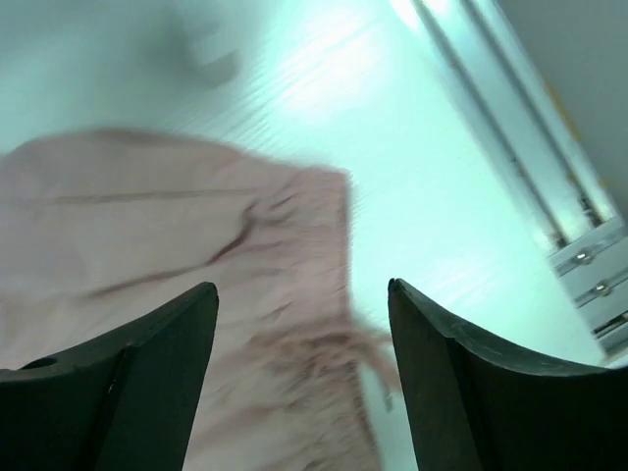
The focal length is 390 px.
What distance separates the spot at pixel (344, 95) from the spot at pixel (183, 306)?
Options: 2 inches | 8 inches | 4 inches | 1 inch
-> 8 inches
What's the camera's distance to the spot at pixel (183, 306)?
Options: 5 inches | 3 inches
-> 5 inches
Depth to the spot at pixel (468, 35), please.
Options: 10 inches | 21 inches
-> 10 inches
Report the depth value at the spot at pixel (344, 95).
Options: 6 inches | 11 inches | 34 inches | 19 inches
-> 11 inches
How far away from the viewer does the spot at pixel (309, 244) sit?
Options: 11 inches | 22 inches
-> 11 inches
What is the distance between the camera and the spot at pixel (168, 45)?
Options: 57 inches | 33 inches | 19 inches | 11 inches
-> 11 inches
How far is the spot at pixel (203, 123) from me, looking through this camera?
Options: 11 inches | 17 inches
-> 11 inches
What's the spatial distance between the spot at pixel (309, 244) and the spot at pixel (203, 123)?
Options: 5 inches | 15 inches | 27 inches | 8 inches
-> 5 inches
